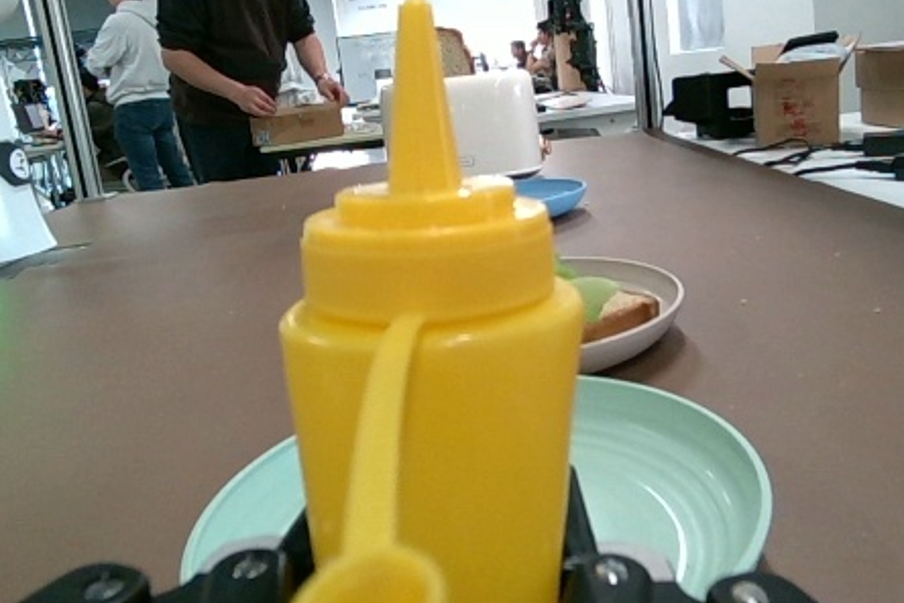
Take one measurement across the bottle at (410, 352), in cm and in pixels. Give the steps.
Real span ≈ 3.7 cm
Endpoints: (284, 352), (577, 352)
Apparent span = 577 - 284 = 293 px
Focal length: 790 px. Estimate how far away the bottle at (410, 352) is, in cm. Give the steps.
Distance = focal length · real span / apparent span = 790 · 3.7 / 293 = 10.0 cm
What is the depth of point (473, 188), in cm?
10.0
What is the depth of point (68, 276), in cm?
85.2
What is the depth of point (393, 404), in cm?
8.9
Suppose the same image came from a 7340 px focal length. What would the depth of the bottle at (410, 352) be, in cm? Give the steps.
Distance = focal length · real span / apparent span = 7340 · 3.7 / 293 = 92.7 cm
